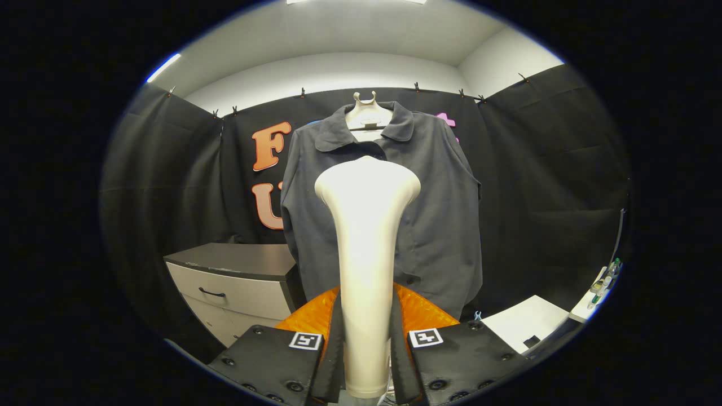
Prompt: Find the distance between the cabinet and the camera. [centimeters]
Response: The camera depth at the cabinet is 35.1 centimeters.

Prompt: depth of the dark charcoal-grey shirt
[centimeters]
Response: From the viewpoint of this photo, the dark charcoal-grey shirt is 38.0 centimeters away.

Prompt: From this vantage point, how far off is the spot at [328, 91]? [centimeters]
Response: The spot at [328, 91] has a depth from the camera of 101.1 centimeters.

